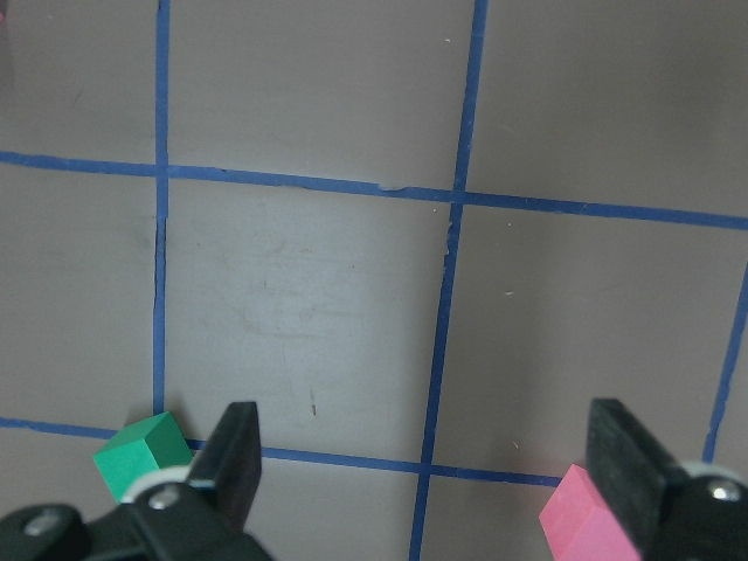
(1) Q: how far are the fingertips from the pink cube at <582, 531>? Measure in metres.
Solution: About 0.32m.
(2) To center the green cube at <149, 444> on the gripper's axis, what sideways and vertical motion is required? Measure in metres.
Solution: Left: 0.20m, down: 0.14m.
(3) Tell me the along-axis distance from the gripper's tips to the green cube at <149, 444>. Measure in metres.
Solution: About 0.24m.
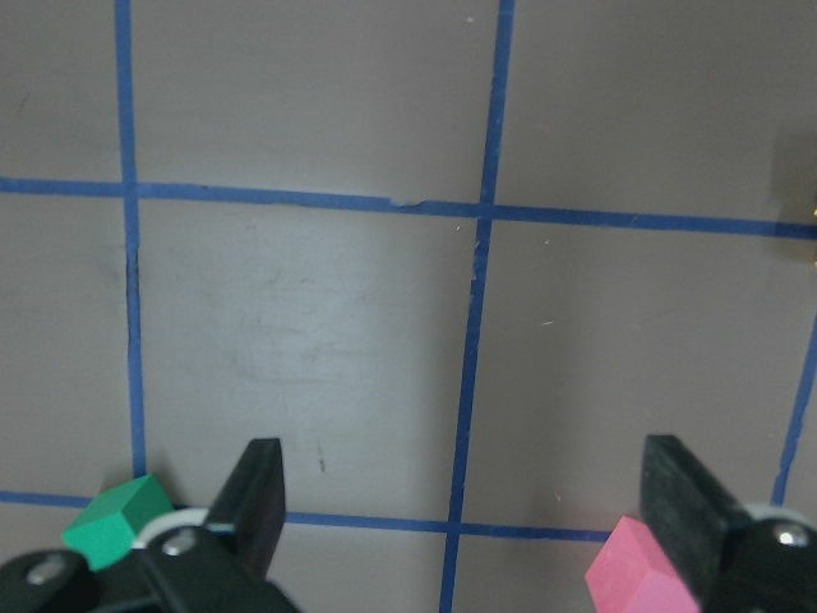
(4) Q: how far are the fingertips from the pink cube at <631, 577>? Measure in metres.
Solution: About 0.31m.
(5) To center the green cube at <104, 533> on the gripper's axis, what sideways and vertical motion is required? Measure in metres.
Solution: Left: 0.22m, down: 0.16m.
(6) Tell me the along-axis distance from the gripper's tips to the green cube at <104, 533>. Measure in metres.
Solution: About 0.20m.
